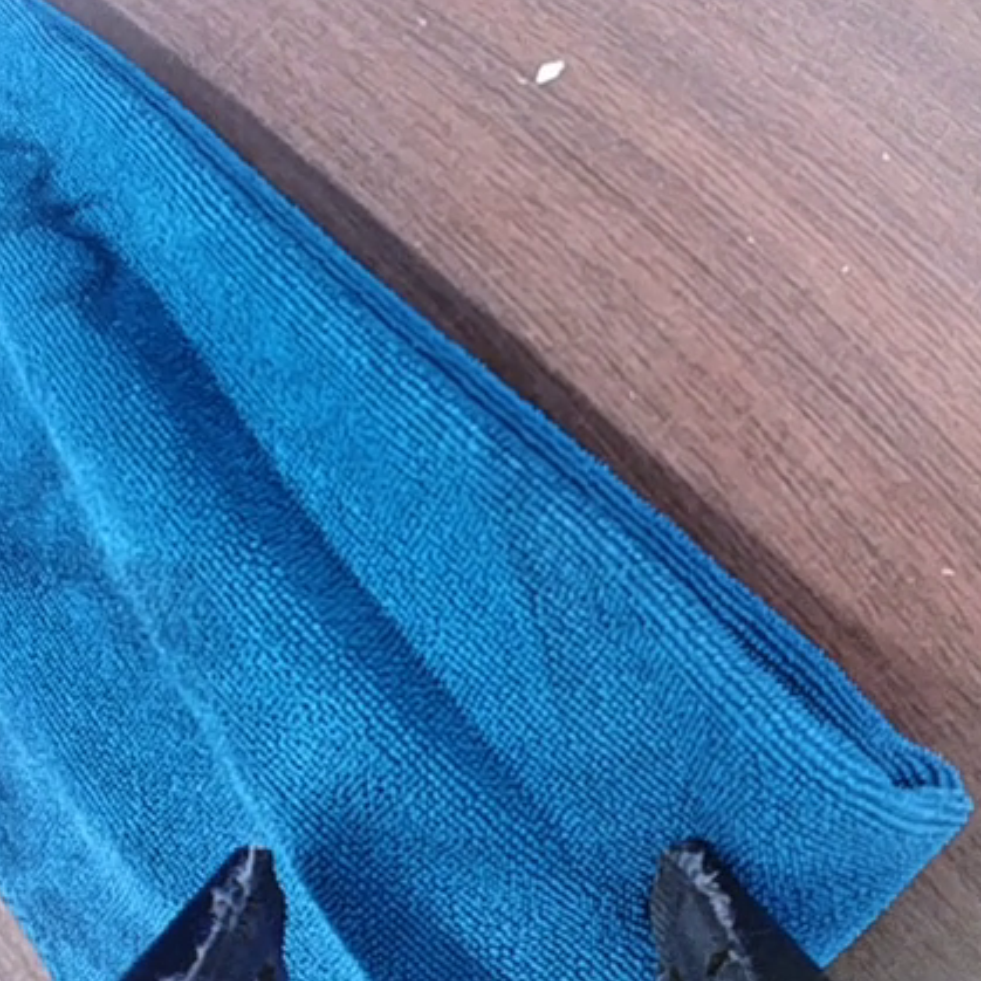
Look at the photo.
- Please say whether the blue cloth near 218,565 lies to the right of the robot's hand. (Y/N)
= N
